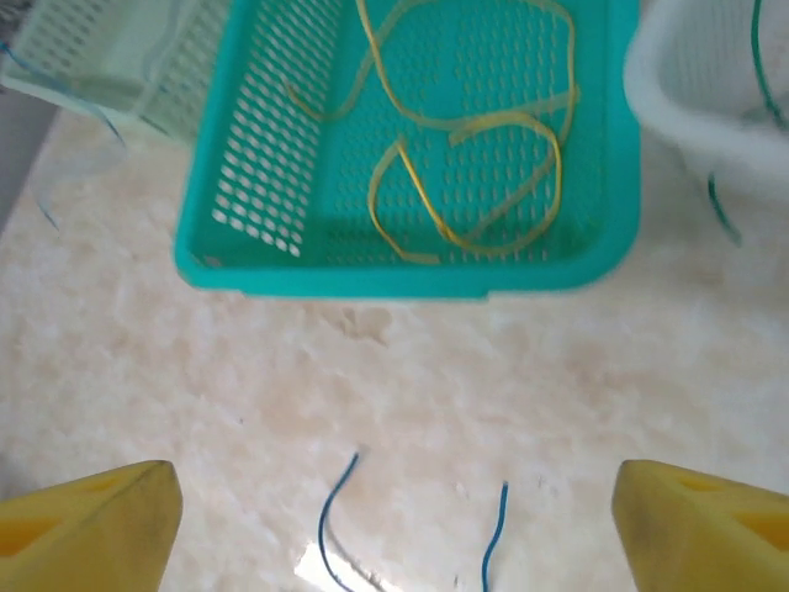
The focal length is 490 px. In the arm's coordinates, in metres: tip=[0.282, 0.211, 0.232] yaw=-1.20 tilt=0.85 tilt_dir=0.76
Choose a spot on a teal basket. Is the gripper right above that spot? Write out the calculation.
Teal basket: at (275, 225)
Going straight down, the gripper lands at: (543, 467)
Offset right in the image ≈ -0.169 m
Offset up in the image ≈ 0.171 m
Image right, in the arm's axes = (cos(yaw), sin(yaw)) = (cos(-1.20), sin(-1.20)) = (0.362, -0.932)
Image up, in the arm's axes = (-sin(yaw), cos(yaw)) = (0.932, 0.362)
Move = offset right * image right + offset up * image up = -0.169 * (0.362, -0.932) + 0.171 * (0.932, 0.362) = (0.098, 0.219) m
Goal = tip + move = (0.282, 0.211) + (0.098, 0.219) = (0.380, 0.430) m
Distance to move = sqrt(0.098^2 + 0.219^2) = 0.240 m
Lined up (within 0.02 m)? 0.240 >= 0.02, so no
